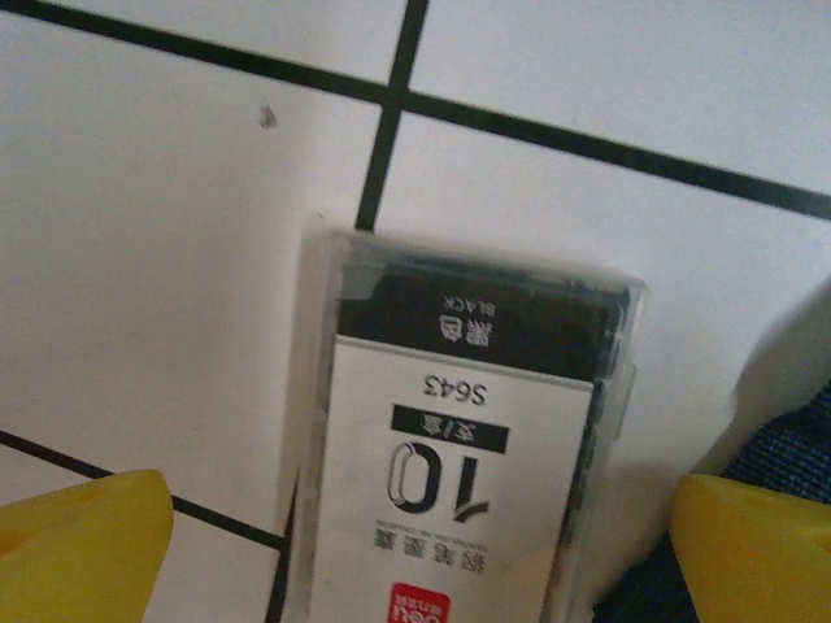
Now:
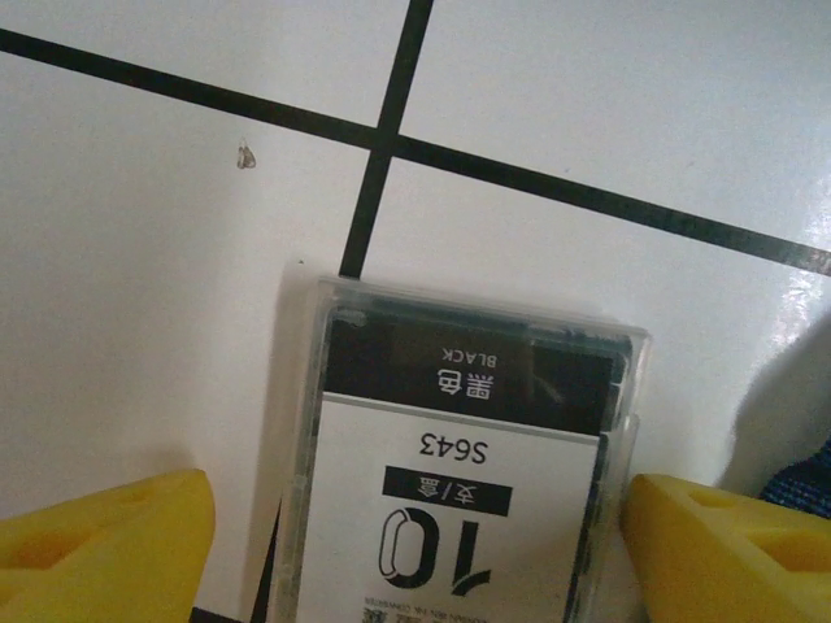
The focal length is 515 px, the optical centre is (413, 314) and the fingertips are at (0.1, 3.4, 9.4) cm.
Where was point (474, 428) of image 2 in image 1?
[473, 372]
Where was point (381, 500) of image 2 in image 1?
[389, 434]
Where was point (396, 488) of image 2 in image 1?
[403, 424]
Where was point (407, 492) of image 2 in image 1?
[412, 428]
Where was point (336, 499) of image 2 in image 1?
[350, 432]
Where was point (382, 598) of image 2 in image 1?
[391, 521]
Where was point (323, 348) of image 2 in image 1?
[337, 296]
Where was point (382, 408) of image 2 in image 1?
[390, 351]
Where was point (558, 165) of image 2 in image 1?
[566, 116]
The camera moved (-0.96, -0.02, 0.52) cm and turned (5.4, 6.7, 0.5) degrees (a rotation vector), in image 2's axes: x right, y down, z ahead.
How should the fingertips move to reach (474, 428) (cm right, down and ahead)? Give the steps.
Same point in image 1: (473, 372)
Lens distortion: small
Without the rotation = (473, 372) rotated by (-5.4, -6.7, -0.5) degrees = (414, 421)
Disparity in x = 414 − 474 = -60 px
Pixels from centre = 414 − 413 = 1 px
Depth = (focal length × move right − pixels from centre × move ahead) ÷ disparity = (515 × (-0.96) − 1 × 0.52) ÷ (-60) = (-494.4 − 0.52) ÷ (-60) = -494.92 ÷ (-60) = 8.2 cm
Right of the camera = (x − centre x) × depth ÷ focal length = (474 − 413) × 8.2 ÷ 515 = 1.0 cm
Down from the camera = (y − centre y) × depth ÷ focal length = (428 − 314) × 8.2 ÷ 515 = 1.8 cm
From the fingertips = (right, down, depth) − fingertips = (1.0, 1.8, 8.2) − (0.1, 3.4, 9.4) = (0.9, -1.6, -1.2) cm
Between the fingers? no
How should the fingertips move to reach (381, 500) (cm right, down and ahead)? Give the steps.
Same point in image 1: (389, 434)
Lens distortion: small
Without the rotation = (389, 434) rotated by (-5.4, -6.7, -0.5) degrees = (328, 489)
Disparity in x = 328 − 381 = -53 px
Pixels from centre = 328 − 413 = -85 px
Depth = (focal length × move right − pixels from centre × move ahead) ÷ disparity = (515 × (-0.96) − (-85) × 0.52) ÷ (-53) = (-494.4 − (-44.2)) ÷ (-53) = -450.2 ÷ (-53) = 8.5 cm
Right of the camera = (x − centre x) × depth ÷ focal length = (381 − 413) × 8.5 ÷ 515 = -0.5 cm
Down from the camera = (y − centre y) × depth ÷ focal length = (500 − 314) × 8.5 ÷ 515 = 3.1 cm
From the fingertips = (right, down, depth) − fingertips = (-0.5, 3.1, 8.5) − (0.1, 3.4, 9.4) = (-0.6, -0.3, -0.9) cm
Between the fingers? yes
